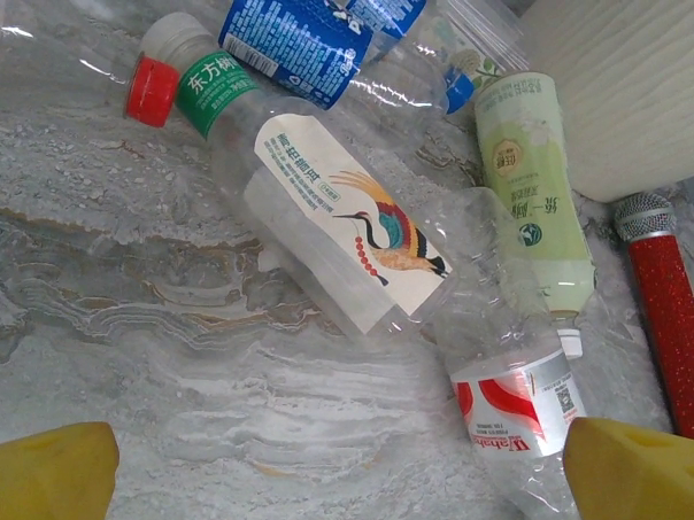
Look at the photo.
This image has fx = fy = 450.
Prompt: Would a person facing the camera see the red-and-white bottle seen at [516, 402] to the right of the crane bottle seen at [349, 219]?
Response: No

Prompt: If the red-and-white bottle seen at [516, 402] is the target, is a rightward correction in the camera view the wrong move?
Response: No

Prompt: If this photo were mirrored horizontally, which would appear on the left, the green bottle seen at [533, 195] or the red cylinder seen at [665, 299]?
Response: The red cylinder

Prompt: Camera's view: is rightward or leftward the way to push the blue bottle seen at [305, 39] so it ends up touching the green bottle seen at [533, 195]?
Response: Rightward

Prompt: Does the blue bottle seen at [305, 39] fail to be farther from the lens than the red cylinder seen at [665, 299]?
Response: Yes

